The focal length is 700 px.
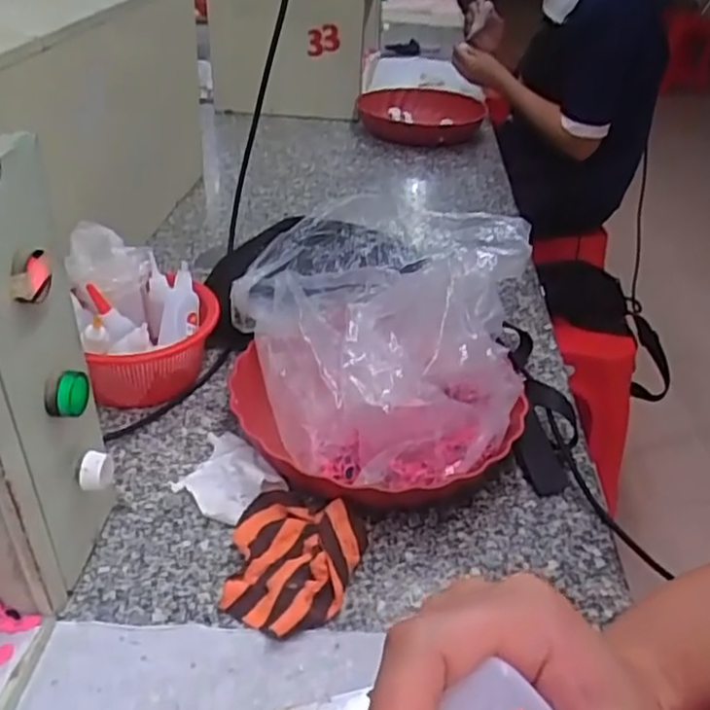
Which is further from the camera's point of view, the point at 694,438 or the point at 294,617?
the point at 694,438

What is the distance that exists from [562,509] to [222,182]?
2.467 feet

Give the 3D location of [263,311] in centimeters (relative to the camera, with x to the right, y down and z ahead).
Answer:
(-8.4, -3.9, 63.4)

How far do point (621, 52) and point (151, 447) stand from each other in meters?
1.295

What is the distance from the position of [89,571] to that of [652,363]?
1069 millimetres

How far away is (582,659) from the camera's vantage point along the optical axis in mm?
193

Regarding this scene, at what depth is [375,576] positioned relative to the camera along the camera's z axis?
49.3cm

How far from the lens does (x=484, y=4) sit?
4.939 ft

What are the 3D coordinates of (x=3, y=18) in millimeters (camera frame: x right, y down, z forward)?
(-439, -419, 870)

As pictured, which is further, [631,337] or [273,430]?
[631,337]

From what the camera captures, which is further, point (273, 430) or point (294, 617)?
point (273, 430)

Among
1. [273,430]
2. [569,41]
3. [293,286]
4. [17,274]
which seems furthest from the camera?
[569,41]

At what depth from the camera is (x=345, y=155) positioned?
1.213 meters

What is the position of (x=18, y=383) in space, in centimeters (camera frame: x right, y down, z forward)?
(-18.5, 1.6, 38.4)

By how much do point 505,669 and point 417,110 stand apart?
1326 mm

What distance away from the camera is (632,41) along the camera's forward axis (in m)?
1.420

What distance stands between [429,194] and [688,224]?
0.952 meters

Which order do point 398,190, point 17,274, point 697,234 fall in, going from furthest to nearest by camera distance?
point 697,234, point 398,190, point 17,274

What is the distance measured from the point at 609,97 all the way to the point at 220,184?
855mm

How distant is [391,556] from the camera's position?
50.6 centimetres

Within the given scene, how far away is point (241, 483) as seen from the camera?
1.752 ft

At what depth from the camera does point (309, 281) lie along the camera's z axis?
66.0 centimetres

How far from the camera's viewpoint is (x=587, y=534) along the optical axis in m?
0.532
